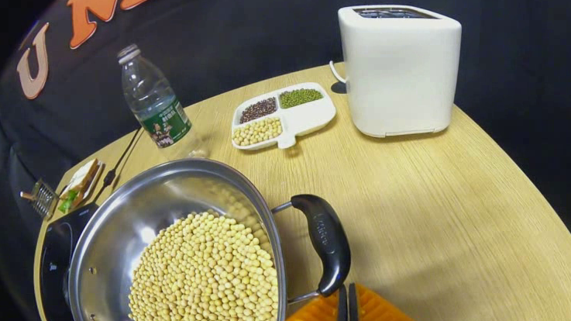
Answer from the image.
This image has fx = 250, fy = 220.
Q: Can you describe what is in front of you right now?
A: I'm looking at a light wooden table set against a dark backdrop with some orange letters on it. A metal pot with black handles holds a pile of pale yellow beans, and my gripper is near one of its handles. Behind it are a clear bottle, a divided white dish of beans and a white appliance.
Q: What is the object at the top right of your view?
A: It is a white, box-shaped kitchen appliance that looks like a toaster or bread maker.
Q: please estimate depth for the white toaster at (399, 66)
A: The depth is 20.4 centimeters.
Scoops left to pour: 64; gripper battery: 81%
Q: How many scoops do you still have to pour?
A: I still have 64 scoops left to pour.
Q: I'd like the distance from the camera to the plastic bottle at (153, 99).
A: About 27.6 centimeters.
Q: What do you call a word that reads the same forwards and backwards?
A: It is called a palindrome, and 'level' is one example.
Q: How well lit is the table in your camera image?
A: Brightly and fairly evenly lit.
